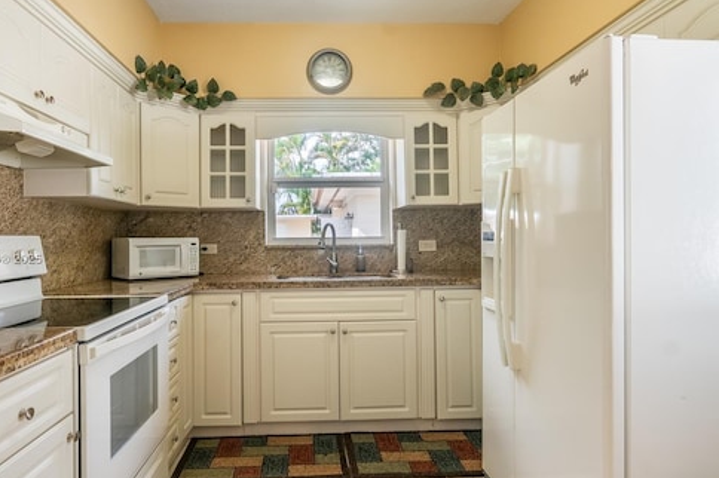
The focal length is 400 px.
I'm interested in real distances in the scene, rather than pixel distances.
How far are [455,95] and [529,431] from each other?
2113 millimetres

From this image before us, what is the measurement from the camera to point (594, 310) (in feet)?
3.78

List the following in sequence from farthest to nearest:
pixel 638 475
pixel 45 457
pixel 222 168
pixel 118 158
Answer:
1. pixel 222 168
2. pixel 118 158
3. pixel 638 475
4. pixel 45 457

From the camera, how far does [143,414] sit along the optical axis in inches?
57.1

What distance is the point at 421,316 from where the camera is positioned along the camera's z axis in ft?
7.88

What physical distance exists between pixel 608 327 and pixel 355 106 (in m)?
2.16

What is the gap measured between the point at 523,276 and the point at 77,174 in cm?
197

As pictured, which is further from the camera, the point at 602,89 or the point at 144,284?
the point at 144,284

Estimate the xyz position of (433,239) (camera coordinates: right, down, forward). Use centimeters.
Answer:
(53, 1, 301)

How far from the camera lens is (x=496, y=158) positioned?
170 centimetres

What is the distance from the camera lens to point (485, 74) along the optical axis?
3017 millimetres

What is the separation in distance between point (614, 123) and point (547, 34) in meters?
1.72

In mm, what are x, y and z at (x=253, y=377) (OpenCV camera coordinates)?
(-637, 826, 2257)

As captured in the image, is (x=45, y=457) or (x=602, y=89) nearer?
(x=45, y=457)

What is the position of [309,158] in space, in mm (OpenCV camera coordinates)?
(-396, -612, 3038)

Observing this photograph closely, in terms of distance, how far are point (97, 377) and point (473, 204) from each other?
7.71ft

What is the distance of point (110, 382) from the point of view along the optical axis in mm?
1215

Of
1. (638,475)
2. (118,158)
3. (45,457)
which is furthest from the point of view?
(118,158)

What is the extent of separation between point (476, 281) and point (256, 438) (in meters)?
1.63

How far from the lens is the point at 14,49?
1.38m

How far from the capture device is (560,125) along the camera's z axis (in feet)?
4.26

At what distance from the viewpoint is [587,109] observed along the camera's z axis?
1.19 metres

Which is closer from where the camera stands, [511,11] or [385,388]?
[385,388]
